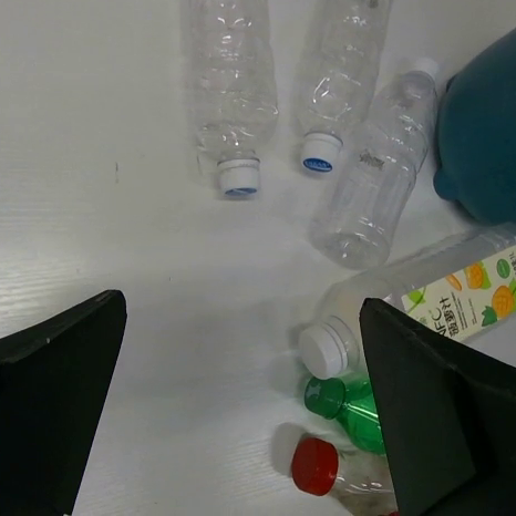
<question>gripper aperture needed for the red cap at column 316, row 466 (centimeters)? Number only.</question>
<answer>3.5</answer>
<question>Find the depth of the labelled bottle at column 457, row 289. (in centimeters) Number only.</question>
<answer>34.1</answer>
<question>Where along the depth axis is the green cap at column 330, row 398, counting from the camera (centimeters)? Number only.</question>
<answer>33.0</answer>
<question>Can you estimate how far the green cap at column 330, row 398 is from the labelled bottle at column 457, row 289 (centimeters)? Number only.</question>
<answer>13.1</answer>
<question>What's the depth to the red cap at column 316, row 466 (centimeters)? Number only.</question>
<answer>32.4</answer>
